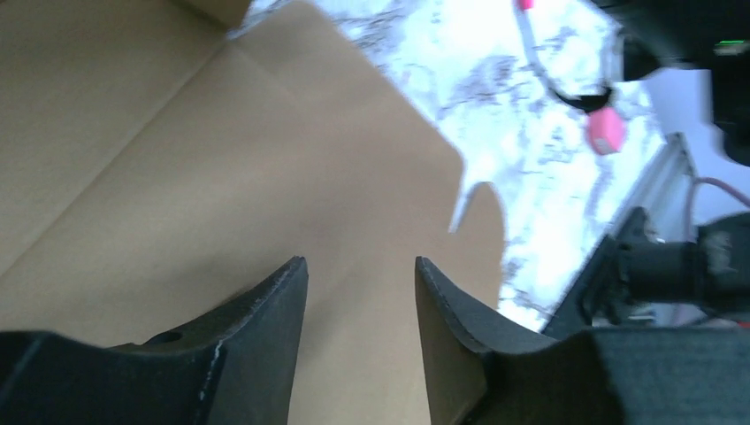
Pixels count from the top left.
The side offset from the fingertips to the cardboard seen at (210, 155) works out to 73mm left.
The cardboard is at a depth of 183mm.
